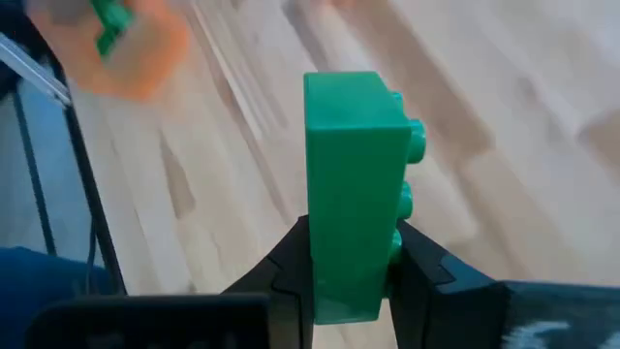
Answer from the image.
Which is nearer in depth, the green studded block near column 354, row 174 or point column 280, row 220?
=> The closer one is the green studded block near column 354, row 174.
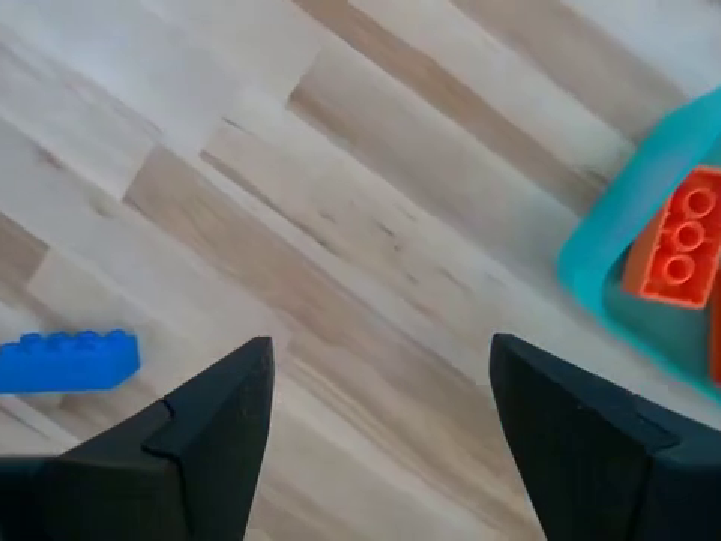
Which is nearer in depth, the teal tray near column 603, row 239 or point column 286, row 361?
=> The closer one is the teal tray near column 603, row 239.
